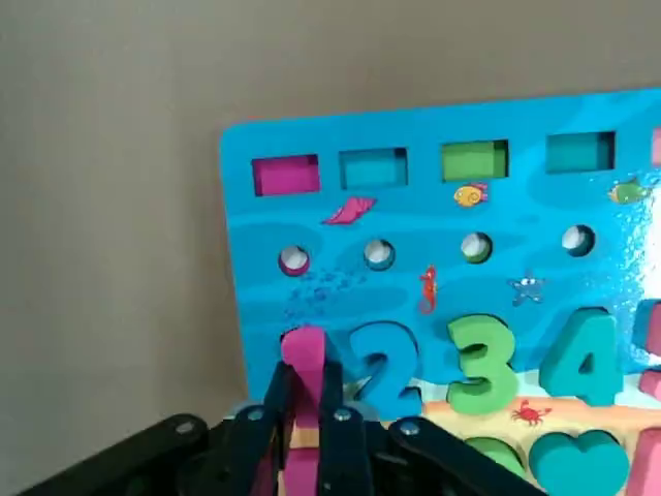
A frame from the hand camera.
Question: What depth would a depth sensor at the camera report for the spot at x=515, y=479?
a. 3.4 cm
b. 2.2 cm
c. 8.3 cm
d. 5.3 cm
Answer: c. 8.3 cm

Question: The spot at x=562, y=172 is how far from the camera?
a. 25.0 cm
b. 6.6 cm
c. 16.0 cm
d. 10.3 cm
Answer: c. 16.0 cm

Question: What is the distance between the camera and the spot at x=30, y=282?
a. 7.9 cm
b. 17.4 cm
Answer: b. 17.4 cm

Question: Quick one: depth of the spot at x=293, y=79?
a. 8.6 cm
b. 4.6 cm
c. 2.5 cm
d. 15.9 cm
Answer: d. 15.9 cm

Question: Compute the depth of the spot at x=135, y=112 in camera coordinates.
a. 35.0 cm
b. 16.2 cm
Answer: b. 16.2 cm

Question: please estimate depth for the spot at x=522, y=115
a. 9.4 cm
b. 5.6 cm
c. 15.6 cm
d. 3.4 cm
Answer: c. 15.6 cm

Question: Estimate, in the real 3D scene, the distance from the spot at x=515, y=479 to the spot at x=30, y=282.
a. 19.7 cm
b. 2.2 cm
c. 4.6 cm
d. 9.5 cm
Answer: a. 19.7 cm

